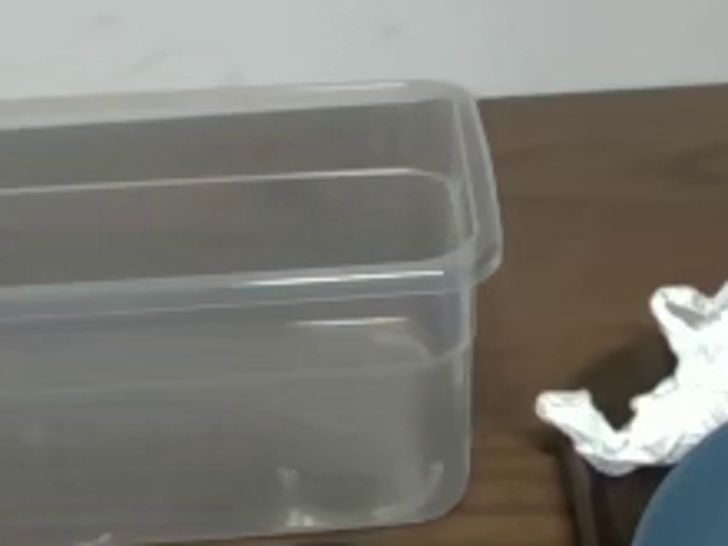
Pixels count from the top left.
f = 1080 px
Q1. the depth at the surface at (41, 140)? (Unit: meters) Return JSON.
A1. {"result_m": 0.405}

Q2. Work out how much farther the surface at (246, 67) lies from the camera than the surface at (289, 335) does. (Unit: meters) Return JSON.
A2. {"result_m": 0.320}

Q3. What's the camera's distance to the surface at (484, 177)? (Unit: meters) Return JSON.
A3. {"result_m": 0.319}

